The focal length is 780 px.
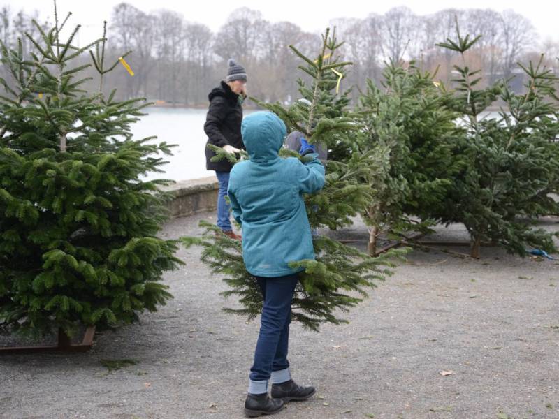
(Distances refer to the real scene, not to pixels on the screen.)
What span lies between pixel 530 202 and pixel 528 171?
43 centimetres

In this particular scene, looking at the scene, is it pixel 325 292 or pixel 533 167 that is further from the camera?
pixel 533 167

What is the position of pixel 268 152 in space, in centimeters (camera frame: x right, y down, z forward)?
(-6, -29, 399)

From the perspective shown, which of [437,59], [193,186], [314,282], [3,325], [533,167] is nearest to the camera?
[314,282]

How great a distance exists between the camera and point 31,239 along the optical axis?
4.94 m

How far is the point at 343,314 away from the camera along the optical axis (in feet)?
21.0

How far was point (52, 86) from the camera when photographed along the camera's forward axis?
5.49 metres

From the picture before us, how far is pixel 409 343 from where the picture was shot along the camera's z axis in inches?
221

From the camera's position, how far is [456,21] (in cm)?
870

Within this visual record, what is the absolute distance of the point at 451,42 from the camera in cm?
901

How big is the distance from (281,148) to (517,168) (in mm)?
4845

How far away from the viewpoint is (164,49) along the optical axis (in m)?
30.3

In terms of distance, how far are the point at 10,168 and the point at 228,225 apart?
167 inches

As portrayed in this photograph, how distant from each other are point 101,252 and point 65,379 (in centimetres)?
88

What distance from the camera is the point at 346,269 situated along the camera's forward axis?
4574 millimetres

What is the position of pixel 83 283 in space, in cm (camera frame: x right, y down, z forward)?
(-126, 47, 502)

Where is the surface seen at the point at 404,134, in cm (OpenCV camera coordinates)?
(133, -80, 830)

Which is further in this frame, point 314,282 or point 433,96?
point 433,96

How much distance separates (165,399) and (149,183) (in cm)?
160

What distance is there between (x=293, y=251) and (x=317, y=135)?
72cm

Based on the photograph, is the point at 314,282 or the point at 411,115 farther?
the point at 411,115

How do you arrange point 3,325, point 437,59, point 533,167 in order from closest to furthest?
1. point 3,325
2. point 533,167
3. point 437,59

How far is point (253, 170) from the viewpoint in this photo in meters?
4.04
